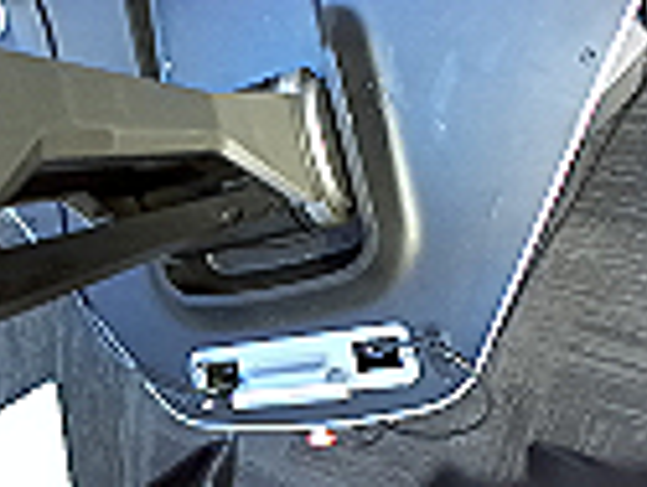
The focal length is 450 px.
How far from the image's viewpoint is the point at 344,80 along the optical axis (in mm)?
404

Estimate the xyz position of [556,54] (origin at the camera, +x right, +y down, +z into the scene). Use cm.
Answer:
(18.2, -14.8, 36.2)

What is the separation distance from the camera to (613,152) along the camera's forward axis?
0.610 meters

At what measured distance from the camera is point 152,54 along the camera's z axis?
0.477m

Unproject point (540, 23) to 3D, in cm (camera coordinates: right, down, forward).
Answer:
(17.1, -17.3, 36.3)

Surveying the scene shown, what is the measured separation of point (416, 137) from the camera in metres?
0.396

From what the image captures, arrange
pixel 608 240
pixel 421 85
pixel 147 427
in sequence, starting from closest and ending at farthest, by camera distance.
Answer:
1. pixel 421 85
2. pixel 608 240
3. pixel 147 427

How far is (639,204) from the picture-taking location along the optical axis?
2.010ft

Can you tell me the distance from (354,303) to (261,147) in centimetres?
19.4

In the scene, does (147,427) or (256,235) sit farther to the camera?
(147,427)

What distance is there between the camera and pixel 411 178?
1.314ft

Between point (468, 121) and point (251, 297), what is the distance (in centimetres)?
24.8

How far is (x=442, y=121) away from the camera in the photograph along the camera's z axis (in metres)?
0.389

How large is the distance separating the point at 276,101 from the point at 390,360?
9.72 inches

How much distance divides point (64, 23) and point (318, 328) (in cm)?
42.8

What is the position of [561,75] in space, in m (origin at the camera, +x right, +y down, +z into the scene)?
(0.186, -0.132, 0.362)

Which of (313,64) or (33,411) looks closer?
(313,64)

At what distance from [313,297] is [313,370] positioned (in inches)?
2.64

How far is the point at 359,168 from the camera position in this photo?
1.261ft

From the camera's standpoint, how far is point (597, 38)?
0.353 metres

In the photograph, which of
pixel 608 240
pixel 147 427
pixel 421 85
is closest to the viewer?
pixel 421 85

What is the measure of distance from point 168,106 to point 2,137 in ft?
0.302
